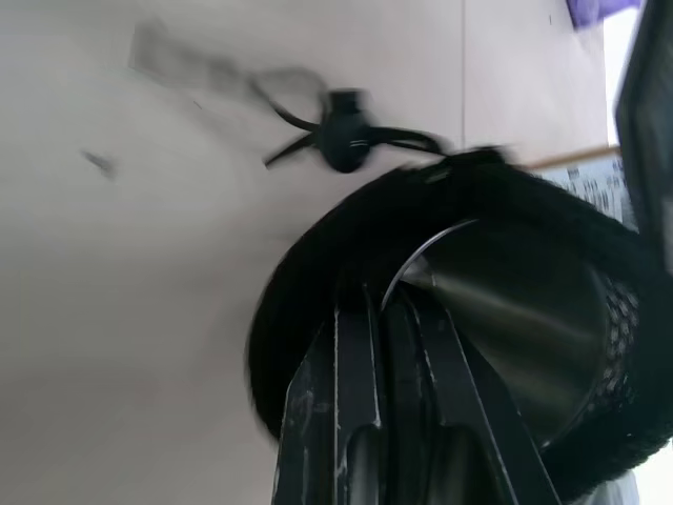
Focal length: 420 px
pixel (635, 407) or pixel (194, 229) farther away	Pixel (194, 229)
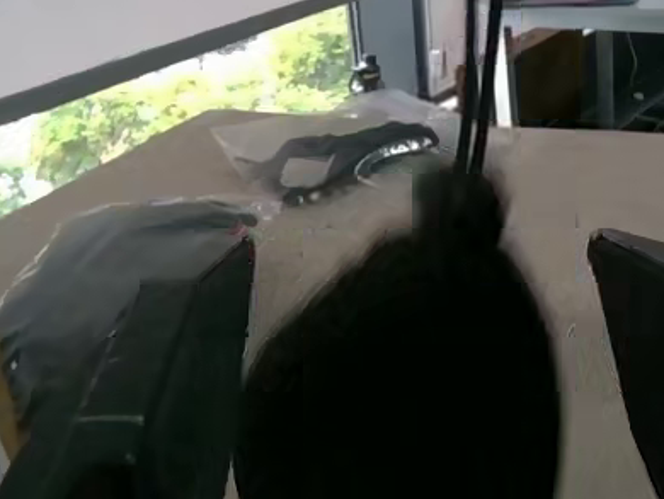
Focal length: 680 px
pixel (302, 235) or pixel (179, 370) farther away	Pixel (302, 235)
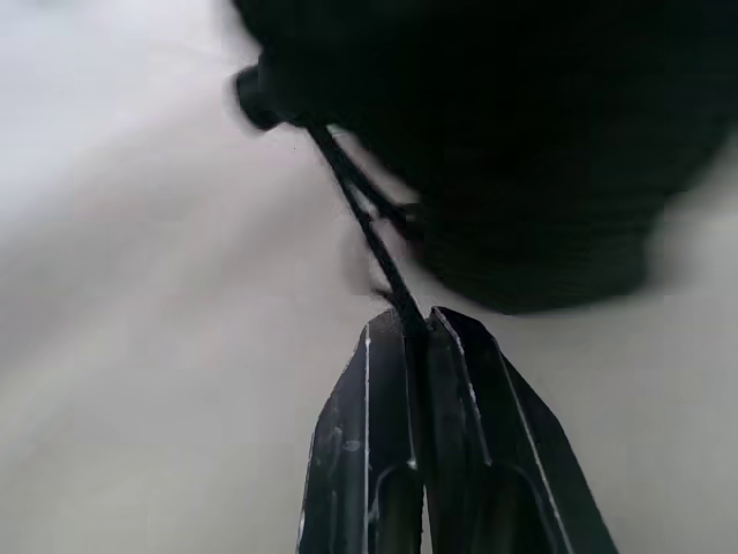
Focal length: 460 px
pixel (340, 413) or pixel (464, 296) farther away	Pixel (464, 296)
